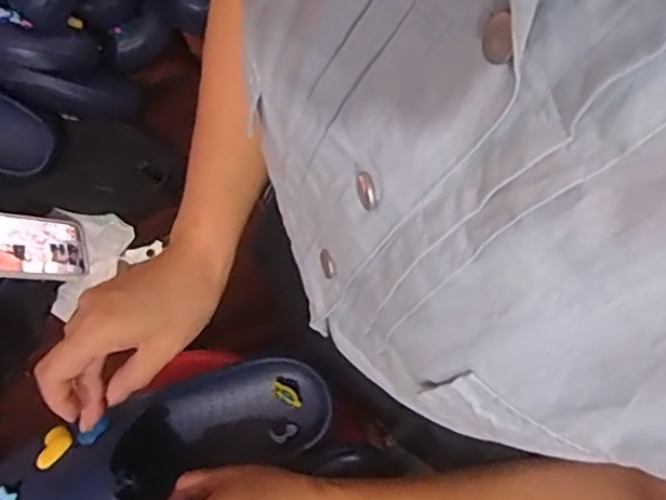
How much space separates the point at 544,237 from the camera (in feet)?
0.603

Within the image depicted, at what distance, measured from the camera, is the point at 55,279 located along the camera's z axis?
803mm

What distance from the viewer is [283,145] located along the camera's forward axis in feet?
0.927

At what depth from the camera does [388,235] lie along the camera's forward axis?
0.785 feet

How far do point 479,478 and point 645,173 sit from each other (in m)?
0.275

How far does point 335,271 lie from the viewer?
29.8 centimetres

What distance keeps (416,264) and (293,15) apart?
106 mm

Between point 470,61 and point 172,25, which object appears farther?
point 172,25

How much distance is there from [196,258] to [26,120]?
0.503 metres

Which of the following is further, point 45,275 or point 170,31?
point 170,31

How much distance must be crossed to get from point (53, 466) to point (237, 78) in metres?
0.306

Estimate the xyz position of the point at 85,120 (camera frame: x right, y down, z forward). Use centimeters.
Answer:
(-32.4, -17.0, 83.1)

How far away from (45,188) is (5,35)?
0.749 ft

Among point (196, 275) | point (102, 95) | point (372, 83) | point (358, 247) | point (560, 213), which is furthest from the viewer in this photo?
point (102, 95)

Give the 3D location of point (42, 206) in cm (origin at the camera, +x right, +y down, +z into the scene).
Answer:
(-37.7, -5.7, 82.6)

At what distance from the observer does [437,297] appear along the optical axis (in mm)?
226

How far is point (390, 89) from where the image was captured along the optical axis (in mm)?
217

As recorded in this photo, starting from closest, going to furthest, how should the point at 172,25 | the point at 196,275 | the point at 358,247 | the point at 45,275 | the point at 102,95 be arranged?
the point at 358,247
the point at 196,275
the point at 45,275
the point at 102,95
the point at 172,25

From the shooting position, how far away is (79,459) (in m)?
0.457

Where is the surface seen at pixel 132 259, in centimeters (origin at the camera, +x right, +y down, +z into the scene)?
(-26.4, 1.2, 83.3)

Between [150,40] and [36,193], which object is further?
[150,40]

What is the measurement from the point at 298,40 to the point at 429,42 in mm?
60

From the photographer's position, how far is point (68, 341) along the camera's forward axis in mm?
389
